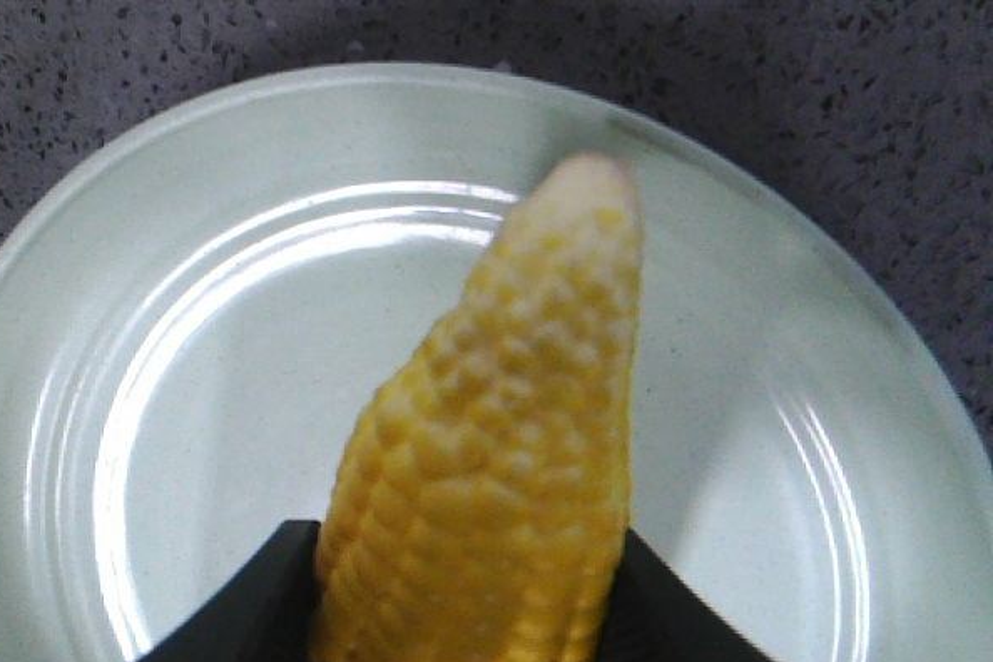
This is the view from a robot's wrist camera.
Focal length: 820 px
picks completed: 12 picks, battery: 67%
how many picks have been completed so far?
12 picks
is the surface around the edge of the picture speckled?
yes, the dark surface has little specks all over it.
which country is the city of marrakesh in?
marrakesh is in morocco.
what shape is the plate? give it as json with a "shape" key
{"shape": "round"}
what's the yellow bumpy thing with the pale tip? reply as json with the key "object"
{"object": "corn on the cob"}
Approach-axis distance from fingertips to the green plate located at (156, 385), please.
approximately 59 millimetres
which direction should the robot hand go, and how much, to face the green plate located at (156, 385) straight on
62 millimetres to the left / 8 millimetres up
